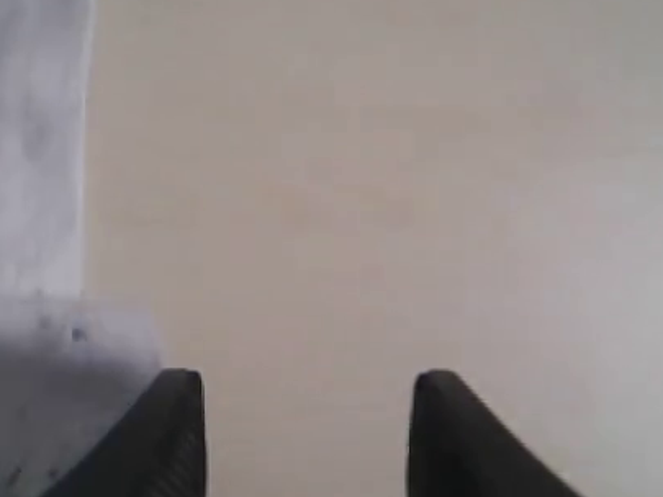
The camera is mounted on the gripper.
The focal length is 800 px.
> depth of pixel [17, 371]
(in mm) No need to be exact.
171 millimeters.
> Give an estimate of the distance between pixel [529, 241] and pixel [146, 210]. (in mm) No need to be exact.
98 millimeters.
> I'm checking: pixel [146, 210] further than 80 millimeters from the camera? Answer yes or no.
Yes.
